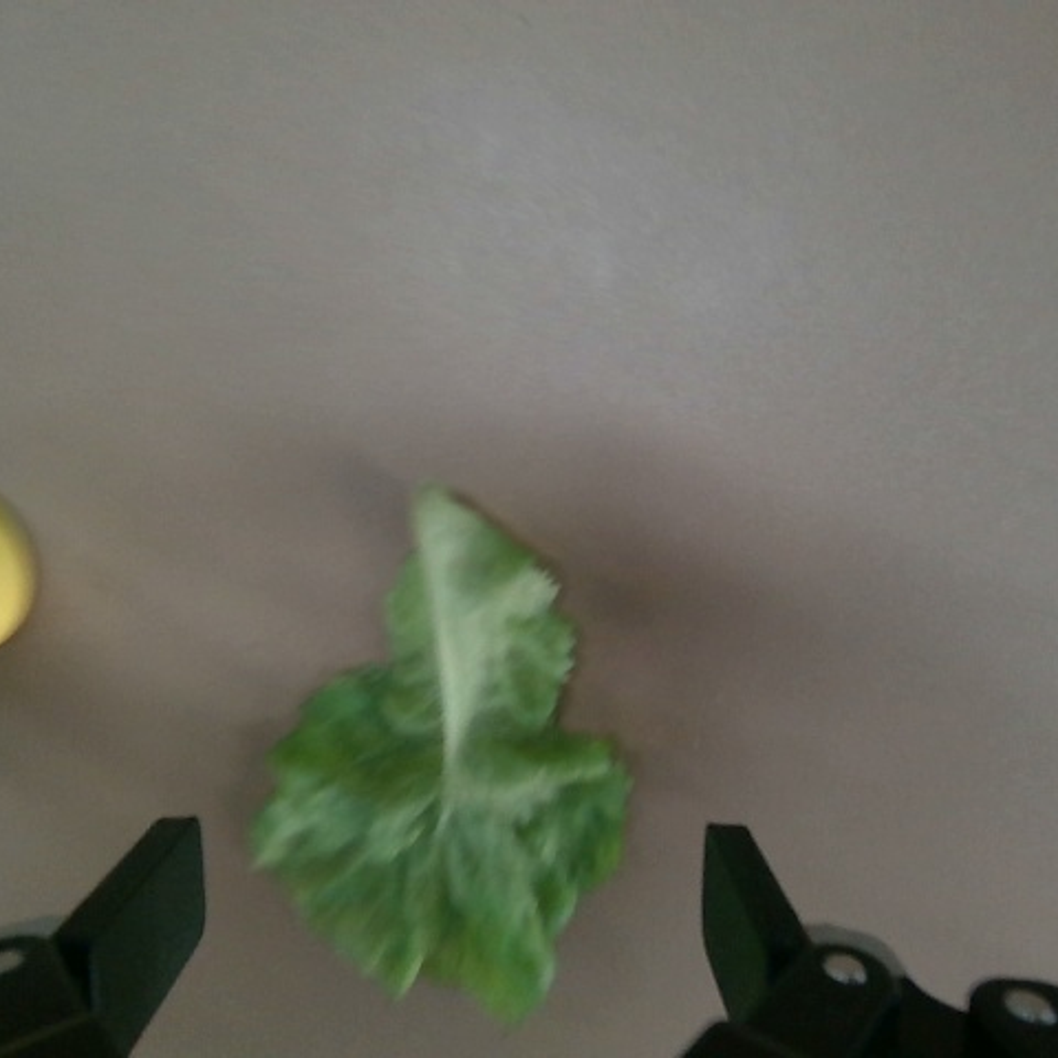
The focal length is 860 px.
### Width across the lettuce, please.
4.4 in

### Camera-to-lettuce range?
10.5 in

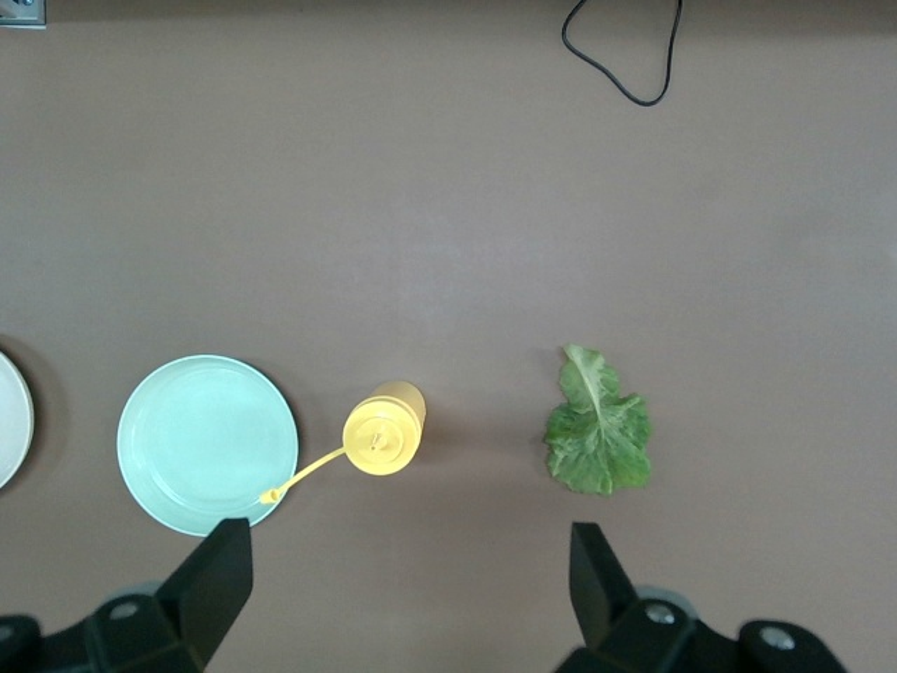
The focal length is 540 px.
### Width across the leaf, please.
4.4 in

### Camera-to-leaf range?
23.0 in

